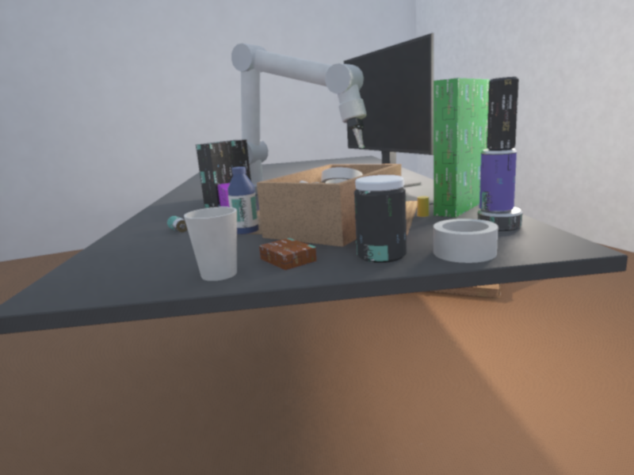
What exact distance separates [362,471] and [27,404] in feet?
4.661

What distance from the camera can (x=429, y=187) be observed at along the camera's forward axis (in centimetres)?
140.6

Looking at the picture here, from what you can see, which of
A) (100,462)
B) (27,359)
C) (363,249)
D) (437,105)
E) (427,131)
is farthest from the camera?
(27,359)

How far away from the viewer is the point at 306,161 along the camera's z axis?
2.486m

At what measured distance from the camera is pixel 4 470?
1.458m

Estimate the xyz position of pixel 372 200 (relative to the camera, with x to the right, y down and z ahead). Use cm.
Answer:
(9.0, -6.0, 70.3)

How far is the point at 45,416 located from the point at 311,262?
5.187 ft

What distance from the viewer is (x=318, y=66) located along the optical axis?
1.284 m

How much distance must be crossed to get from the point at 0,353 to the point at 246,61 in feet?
6.691

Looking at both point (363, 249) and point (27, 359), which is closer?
point (363, 249)

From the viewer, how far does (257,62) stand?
4.463 ft

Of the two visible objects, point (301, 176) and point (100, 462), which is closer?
point (301, 176)

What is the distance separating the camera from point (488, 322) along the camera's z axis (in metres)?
2.206

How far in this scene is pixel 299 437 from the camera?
1510mm

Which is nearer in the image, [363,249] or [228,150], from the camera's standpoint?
[363,249]

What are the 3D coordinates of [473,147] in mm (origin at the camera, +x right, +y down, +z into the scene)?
(372, -213, 1033)

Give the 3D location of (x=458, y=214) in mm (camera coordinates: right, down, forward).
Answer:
(327, -52, 1006)

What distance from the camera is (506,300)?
7.998ft

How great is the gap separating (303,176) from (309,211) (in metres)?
0.198

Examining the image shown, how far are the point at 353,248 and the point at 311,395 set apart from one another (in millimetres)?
1098

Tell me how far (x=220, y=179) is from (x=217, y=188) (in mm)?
29

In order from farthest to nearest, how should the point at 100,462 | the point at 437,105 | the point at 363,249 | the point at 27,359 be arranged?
the point at 27,359
the point at 100,462
the point at 437,105
the point at 363,249

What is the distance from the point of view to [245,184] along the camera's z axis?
964 millimetres
